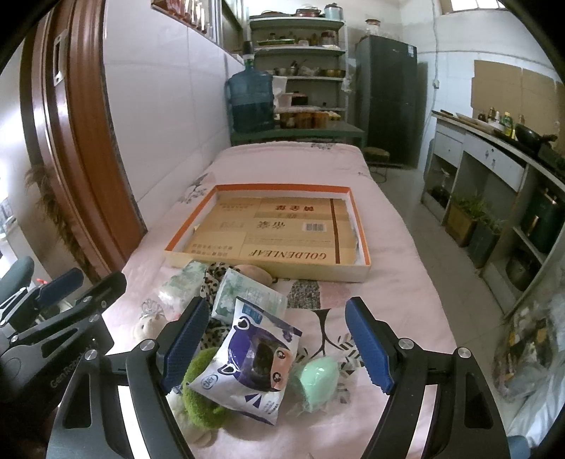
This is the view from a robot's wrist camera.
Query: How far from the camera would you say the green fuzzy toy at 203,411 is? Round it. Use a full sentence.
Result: In this image, the depth of the green fuzzy toy at 203,411 is roughly 0.13 m.
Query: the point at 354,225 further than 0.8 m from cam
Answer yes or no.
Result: no
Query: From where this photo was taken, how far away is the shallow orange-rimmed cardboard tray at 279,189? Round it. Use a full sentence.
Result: The distance from the camera to the shallow orange-rimmed cardboard tray at 279,189 is 0.46 m.
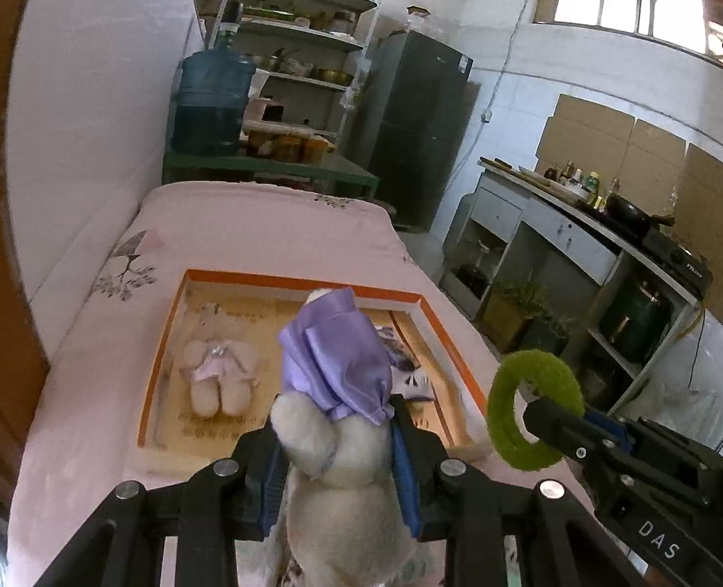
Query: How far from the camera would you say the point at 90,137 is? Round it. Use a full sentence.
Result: In this image, the depth of the point at 90,137 is roughly 0.27 m.
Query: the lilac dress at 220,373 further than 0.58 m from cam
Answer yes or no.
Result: no
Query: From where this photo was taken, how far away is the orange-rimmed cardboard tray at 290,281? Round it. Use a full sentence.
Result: The distance from the camera to the orange-rimmed cardboard tray at 290,281 is 0.39 m.
